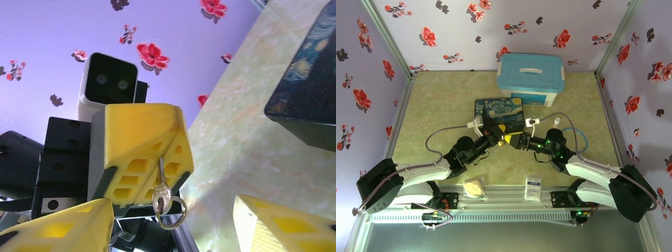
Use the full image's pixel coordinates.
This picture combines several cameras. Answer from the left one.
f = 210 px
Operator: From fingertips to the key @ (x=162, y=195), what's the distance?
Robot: approximately 7 mm
